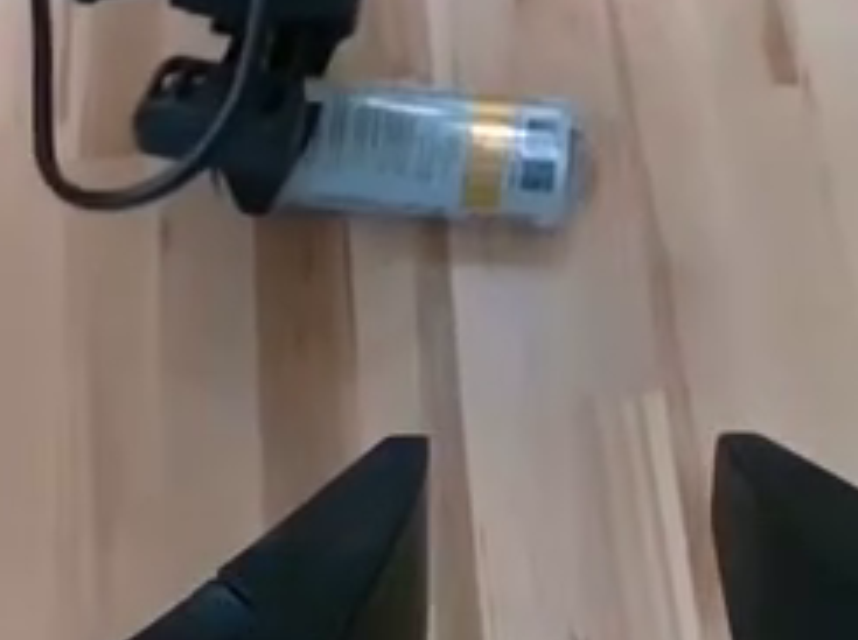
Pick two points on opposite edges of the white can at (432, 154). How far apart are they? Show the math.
Actual span ≈ 5.0 cm
Opposite edges: (428, 215), (438, 93)
Span in pixels = sqrt((438 - 428)^2 + (215 - 93)^2) = 122 px
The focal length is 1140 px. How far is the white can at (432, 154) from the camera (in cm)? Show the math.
Depth = focal length * actual span / span in pixels = 1140 * 5.0 / 122 = 46.7 cm
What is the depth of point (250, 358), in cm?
50.5
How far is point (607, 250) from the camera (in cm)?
52.4
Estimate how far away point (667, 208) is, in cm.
53.1
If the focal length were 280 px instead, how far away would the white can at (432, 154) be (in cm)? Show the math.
Depth = focal length * actual span / span in pixels = 280 * 5.0 / 122 = 11.5 cm
